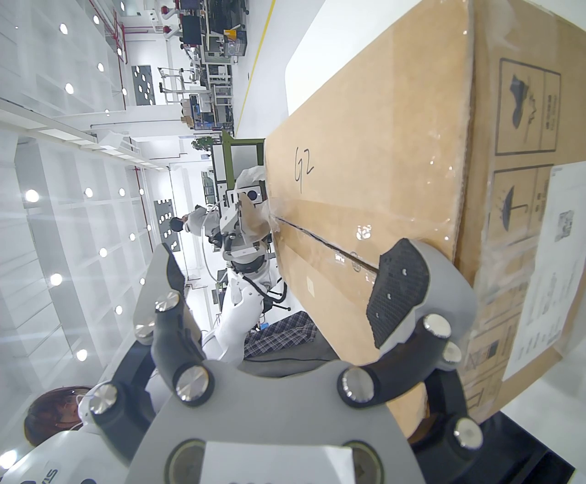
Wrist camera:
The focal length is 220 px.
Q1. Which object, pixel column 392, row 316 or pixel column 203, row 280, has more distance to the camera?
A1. pixel column 203, row 280

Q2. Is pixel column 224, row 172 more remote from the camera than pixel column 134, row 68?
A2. No

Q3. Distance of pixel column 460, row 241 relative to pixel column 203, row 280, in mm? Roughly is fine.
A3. 6788

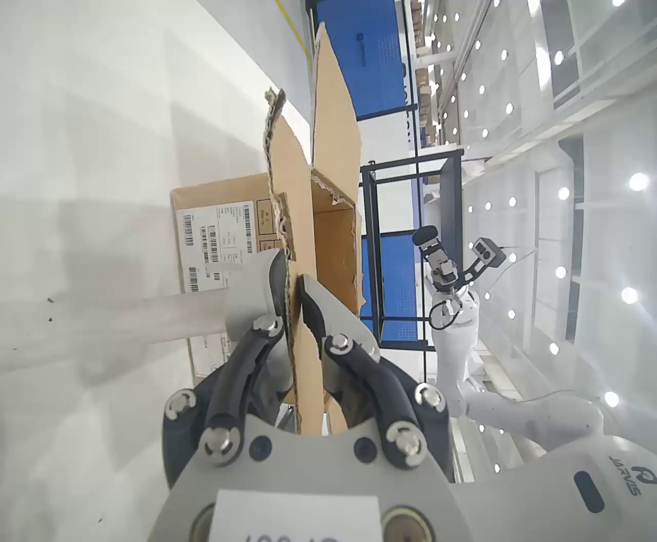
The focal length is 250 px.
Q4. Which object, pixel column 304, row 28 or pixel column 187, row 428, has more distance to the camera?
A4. pixel column 304, row 28

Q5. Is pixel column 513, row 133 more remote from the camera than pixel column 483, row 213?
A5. No

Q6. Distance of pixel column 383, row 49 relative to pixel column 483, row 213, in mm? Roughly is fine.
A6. 4954

